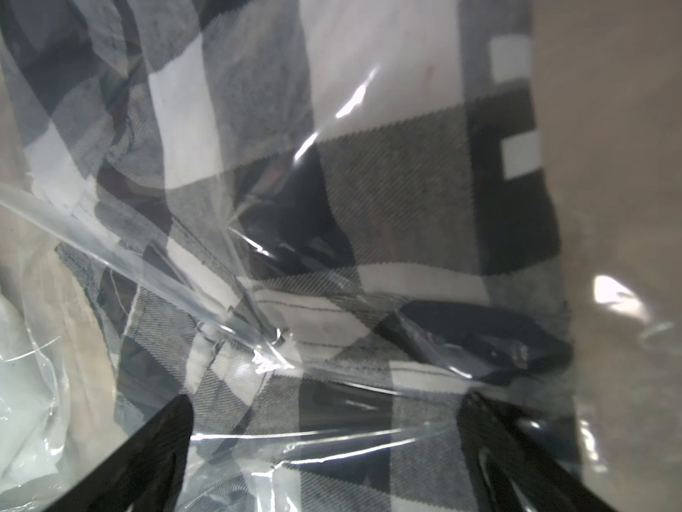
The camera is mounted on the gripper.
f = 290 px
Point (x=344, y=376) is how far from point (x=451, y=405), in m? 0.039
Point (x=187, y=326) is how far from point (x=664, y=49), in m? 0.174
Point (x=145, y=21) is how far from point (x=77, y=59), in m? 0.046
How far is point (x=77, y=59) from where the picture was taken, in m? 0.111
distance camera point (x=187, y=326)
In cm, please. 13.1
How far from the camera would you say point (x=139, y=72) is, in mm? 100
